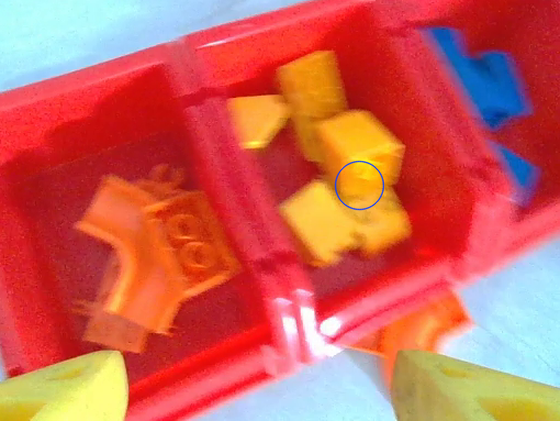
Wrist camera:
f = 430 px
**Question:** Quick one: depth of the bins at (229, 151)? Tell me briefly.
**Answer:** Looks like 208 mm.

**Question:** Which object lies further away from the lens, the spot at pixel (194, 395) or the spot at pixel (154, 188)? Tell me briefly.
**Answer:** The spot at pixel (154, 188), by depth.

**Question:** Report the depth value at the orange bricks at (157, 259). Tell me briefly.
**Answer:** 227 mm, roughly.

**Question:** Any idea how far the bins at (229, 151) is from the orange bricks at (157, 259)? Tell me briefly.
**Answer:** Just about 71 mm.

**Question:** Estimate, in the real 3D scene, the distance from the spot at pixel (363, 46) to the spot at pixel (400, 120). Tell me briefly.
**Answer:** That's roughly 49 mm.

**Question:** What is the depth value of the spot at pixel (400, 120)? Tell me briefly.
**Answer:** Somewhere near 259 mm.

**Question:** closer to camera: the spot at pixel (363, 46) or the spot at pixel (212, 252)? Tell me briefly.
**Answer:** The spot at pixel (212, 252) is closer.

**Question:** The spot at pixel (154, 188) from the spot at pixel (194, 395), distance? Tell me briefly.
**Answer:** Straight line: 119 mm.

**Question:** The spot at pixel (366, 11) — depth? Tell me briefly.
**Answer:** Somewhere near 247 mm.

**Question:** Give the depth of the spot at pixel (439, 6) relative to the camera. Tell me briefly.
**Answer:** Approximately 284 mm.

